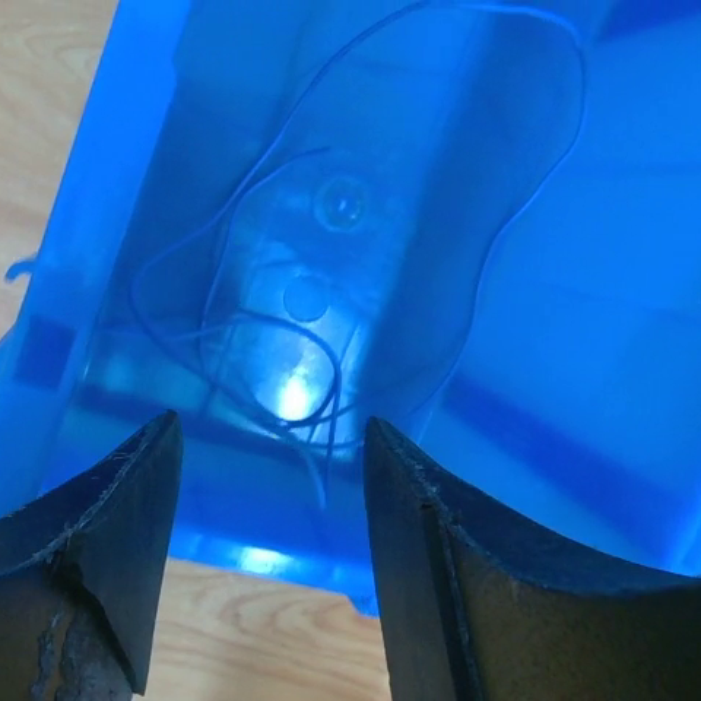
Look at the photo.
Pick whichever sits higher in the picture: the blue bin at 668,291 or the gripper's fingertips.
The blue bin at 668,291 is higher in the picture.

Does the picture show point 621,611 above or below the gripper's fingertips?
In the picture, point 621,611 is below the gripper's fingertips.

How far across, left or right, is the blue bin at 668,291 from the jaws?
9.7 cm right, more or less.

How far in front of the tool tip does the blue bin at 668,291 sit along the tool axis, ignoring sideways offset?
2.9 cm along the approach axis.

